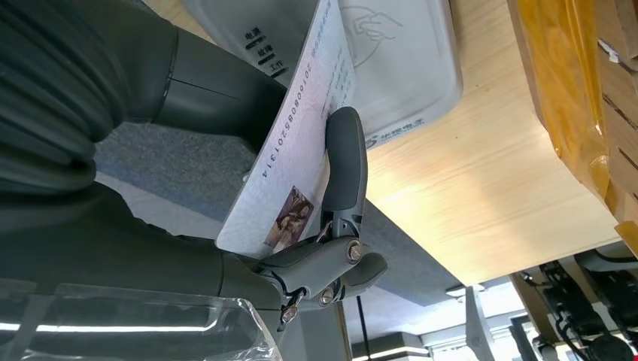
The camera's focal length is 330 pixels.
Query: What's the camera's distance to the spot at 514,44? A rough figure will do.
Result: ~7 inches
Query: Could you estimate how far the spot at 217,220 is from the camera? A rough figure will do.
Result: ~67 inches
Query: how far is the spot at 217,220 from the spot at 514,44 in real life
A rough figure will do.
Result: ~66 inches
